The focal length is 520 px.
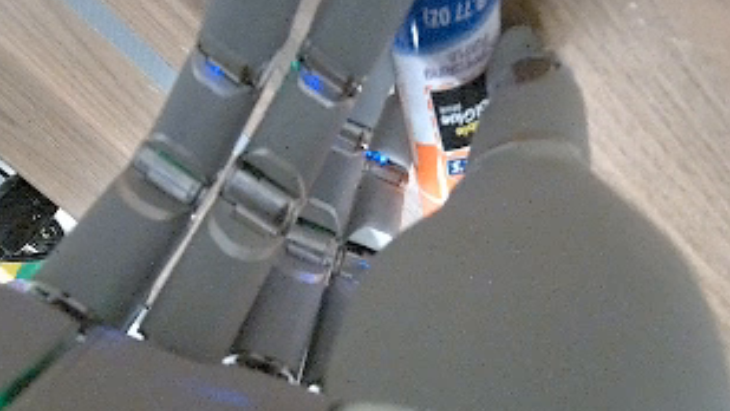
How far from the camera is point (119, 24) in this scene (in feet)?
0.709

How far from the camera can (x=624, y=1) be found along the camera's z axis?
123mm

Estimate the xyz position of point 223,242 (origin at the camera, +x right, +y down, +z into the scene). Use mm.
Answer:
(-26, 6, 96)

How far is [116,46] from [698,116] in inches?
8.50

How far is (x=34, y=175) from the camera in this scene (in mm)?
394

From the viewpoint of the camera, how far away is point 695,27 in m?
0.119

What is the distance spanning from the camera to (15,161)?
1.282 ft

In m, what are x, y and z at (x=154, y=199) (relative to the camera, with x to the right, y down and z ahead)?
(-0.039, -0.001, 0.095)

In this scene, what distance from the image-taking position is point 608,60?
0.436ft

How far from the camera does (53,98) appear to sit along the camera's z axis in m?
0.290

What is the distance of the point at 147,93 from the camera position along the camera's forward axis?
0.793 ft

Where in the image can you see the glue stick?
[450,3]
